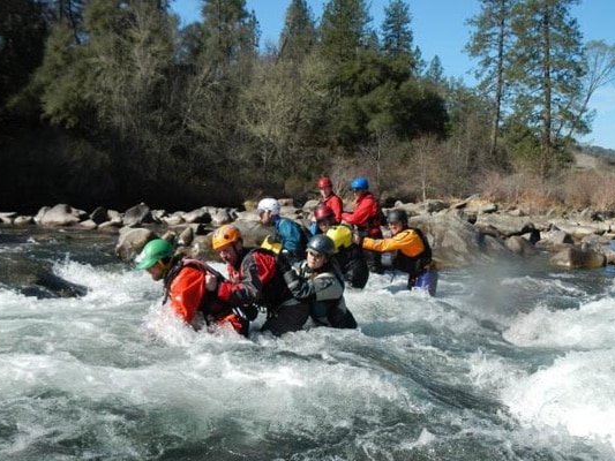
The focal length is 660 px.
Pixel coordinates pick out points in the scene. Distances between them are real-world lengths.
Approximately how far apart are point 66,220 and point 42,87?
11.1 metres

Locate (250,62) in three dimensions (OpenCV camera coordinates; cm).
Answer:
(-312, -926, 3616)

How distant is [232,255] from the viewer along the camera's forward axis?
236 inches

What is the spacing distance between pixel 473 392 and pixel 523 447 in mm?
1194

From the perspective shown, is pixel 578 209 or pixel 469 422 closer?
pixel 469 422

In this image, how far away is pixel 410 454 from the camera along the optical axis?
425 cm

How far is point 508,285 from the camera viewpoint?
11309mm

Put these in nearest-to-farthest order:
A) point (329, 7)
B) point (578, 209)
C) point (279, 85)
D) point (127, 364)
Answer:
point (127, 364), point (578, 209), point (279, 85), point (329, 7)

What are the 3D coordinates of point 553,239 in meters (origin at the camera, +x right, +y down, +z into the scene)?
(6.92, 0.24, 18.52)

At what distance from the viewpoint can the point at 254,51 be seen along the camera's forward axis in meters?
40.4

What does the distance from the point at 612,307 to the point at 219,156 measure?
24821mm

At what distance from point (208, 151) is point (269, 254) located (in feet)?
86.9

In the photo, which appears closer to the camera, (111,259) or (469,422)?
(469,422)

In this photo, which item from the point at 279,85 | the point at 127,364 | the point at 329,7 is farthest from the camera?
the point at 329,7

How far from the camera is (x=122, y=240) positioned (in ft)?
45.7

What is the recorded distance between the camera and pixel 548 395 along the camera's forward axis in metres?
5.28

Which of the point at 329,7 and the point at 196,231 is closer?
the point at 196,231

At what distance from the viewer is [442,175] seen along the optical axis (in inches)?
1356

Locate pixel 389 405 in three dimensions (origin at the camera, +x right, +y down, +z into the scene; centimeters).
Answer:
(63, 135, 506)

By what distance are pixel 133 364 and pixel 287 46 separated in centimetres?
4027

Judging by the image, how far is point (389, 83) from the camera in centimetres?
4089

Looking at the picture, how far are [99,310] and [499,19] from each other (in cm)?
3393

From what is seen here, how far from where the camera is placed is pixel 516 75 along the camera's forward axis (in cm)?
3468
